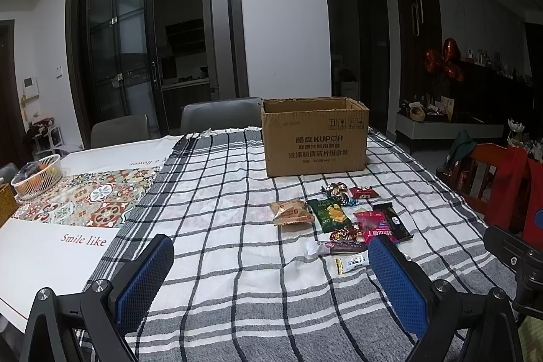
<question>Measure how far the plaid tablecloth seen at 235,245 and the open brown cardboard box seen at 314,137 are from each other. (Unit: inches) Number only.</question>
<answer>10.9</answer>
